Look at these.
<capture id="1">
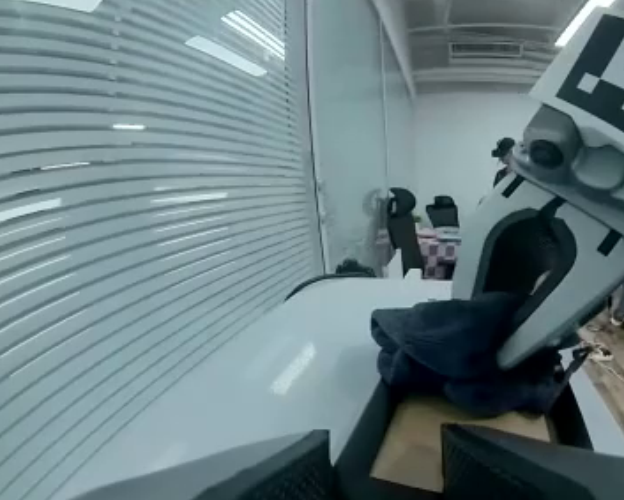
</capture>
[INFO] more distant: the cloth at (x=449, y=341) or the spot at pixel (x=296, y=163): spot at pixel (x=296, y=163)
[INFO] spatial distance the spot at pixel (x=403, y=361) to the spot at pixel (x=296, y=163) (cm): 70.1
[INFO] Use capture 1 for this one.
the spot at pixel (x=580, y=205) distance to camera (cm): 8.4
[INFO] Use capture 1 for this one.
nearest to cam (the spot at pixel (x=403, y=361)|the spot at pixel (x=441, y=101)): spot at pixel (x=403, y=361)
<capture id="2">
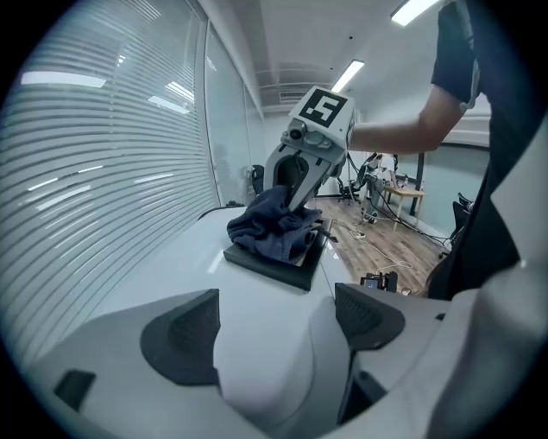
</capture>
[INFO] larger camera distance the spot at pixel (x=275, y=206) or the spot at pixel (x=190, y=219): spot at pixel (x=190, y=219)
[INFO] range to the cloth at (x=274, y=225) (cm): 17.2
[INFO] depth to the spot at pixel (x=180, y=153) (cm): 47.1
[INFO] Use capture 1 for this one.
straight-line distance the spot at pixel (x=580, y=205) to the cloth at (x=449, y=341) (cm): 9.2
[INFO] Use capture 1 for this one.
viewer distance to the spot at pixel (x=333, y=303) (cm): 31.9
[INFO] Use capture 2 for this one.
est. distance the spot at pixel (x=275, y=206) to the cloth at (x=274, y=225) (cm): 2.7
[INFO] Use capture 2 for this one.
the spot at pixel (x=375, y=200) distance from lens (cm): 212.7
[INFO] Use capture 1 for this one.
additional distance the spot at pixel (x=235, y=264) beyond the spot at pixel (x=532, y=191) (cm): 44.1
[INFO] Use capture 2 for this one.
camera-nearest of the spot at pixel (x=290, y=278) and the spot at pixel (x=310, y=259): spot at pixel (x=290, y=278)
